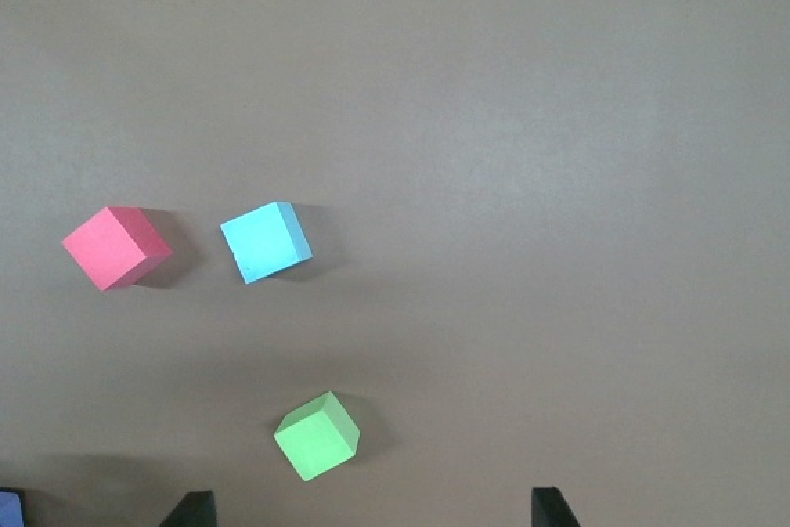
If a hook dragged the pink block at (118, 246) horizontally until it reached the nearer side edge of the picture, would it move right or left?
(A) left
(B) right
A
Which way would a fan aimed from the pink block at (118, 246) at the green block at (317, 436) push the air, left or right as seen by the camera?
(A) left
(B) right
B
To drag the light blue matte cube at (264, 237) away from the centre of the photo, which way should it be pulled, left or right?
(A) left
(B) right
A
